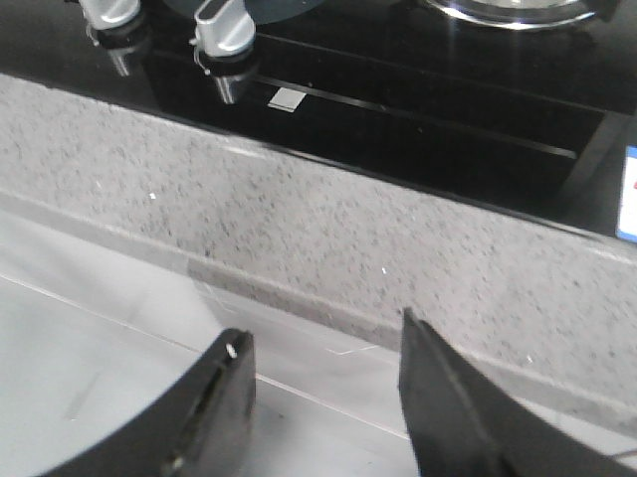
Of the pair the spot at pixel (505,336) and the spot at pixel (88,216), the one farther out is the spot at pixel (88,216).
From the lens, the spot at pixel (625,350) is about 0.243 meters away.
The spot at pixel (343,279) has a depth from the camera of 0.270 meters.
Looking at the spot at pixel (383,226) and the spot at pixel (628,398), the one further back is the spot at pixel (383,226).
